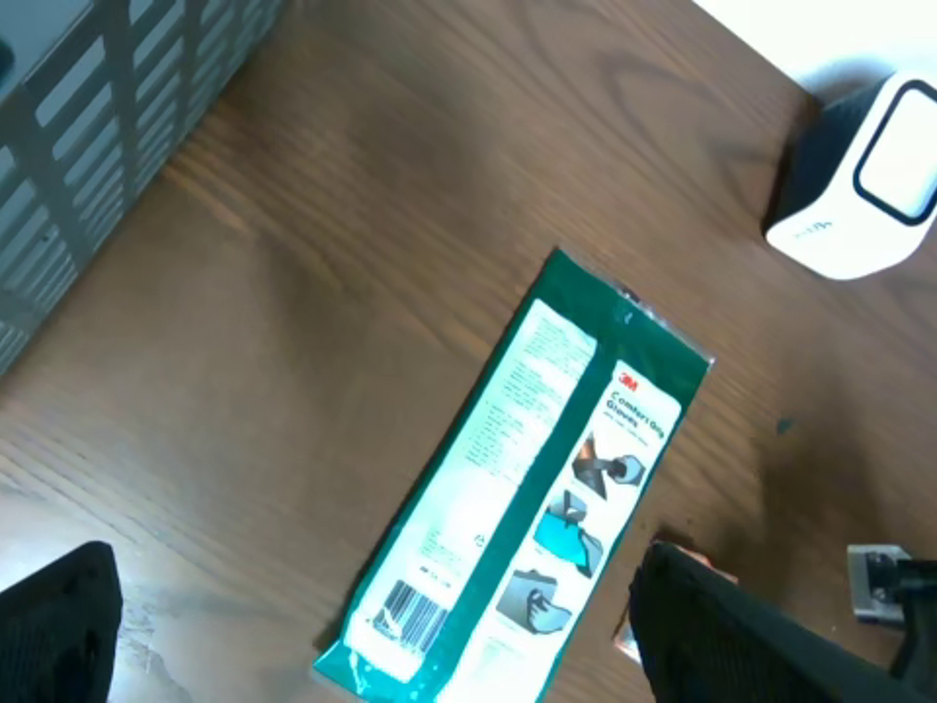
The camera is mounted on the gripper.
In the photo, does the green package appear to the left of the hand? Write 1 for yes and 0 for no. 0
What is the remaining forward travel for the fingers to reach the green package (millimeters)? 244
